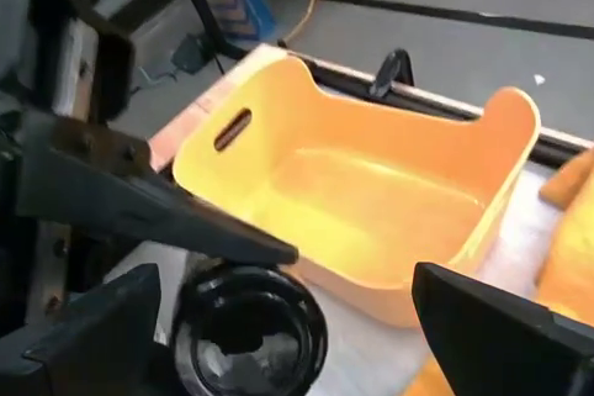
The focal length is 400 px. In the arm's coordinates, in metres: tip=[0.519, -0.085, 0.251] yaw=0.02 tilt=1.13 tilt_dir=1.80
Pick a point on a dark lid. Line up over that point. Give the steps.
Dark lid: at (245, 339)
Going straight down, the gripper lands at: (291, 278)
Gap right in the image ~ -0.017 m
Gap up in the image ~ -0.012 m
Image right, in the arm's axes = (cos(yaw), sin(yaw)) = (cos(0.02), sin(0.02)) = (1.000, 0.020)
Image up, in the arm's axes = (-sin(yaw), cos(yaw)) = (-0.020, 1.000)
Move = gap right * image right + gap up * image up = -0.017 * (1.000, 0.020) + (-0.012) * (-0.020, 1.000) = (-0.017, -0.012) m
New position = tip + move = (0.519, -0.085) + (-0.017, -0.012) = (0.502, -0.097) m
Length of the move = sqrt((-0.017)**2 + (-0.012)**2) = 0.021 m
Lined up already (within 0.02 m)? 0.021 >= 0.02, so no
